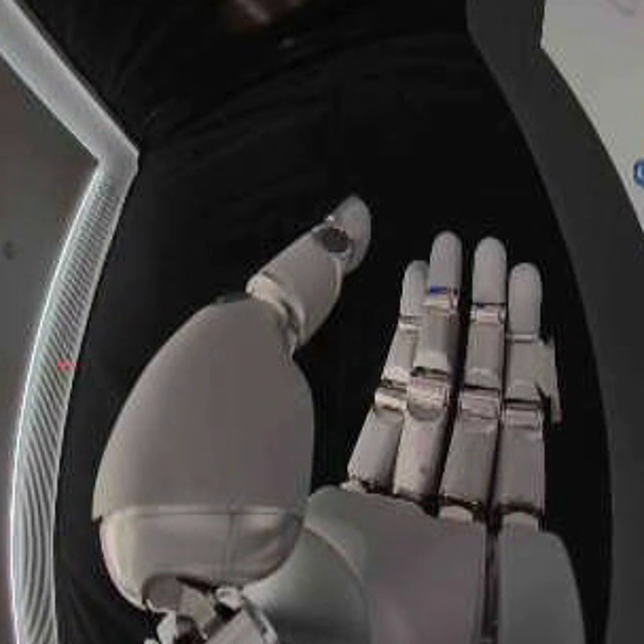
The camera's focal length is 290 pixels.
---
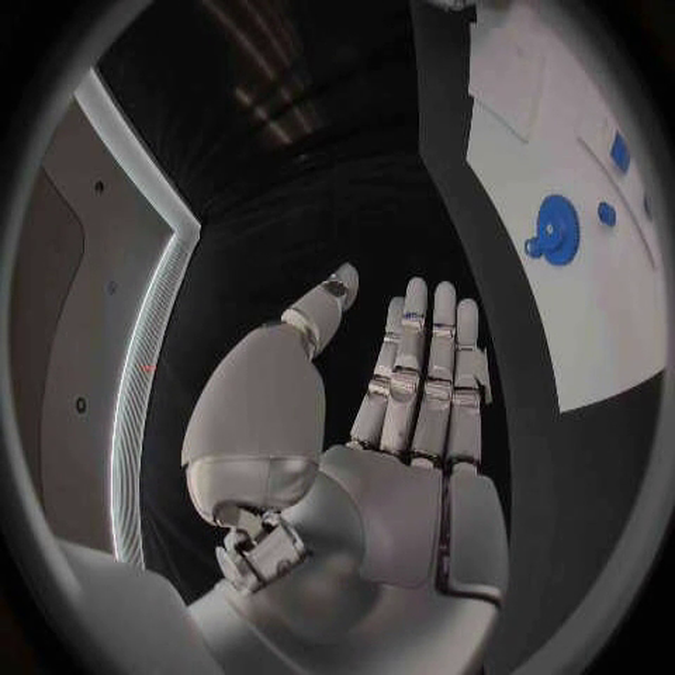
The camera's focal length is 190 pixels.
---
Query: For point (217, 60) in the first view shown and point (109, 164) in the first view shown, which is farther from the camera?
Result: point (109, 164) in the first view shown
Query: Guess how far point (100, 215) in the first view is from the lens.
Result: roughly 1.34 m
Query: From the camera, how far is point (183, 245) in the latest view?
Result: roughly 1.28 m
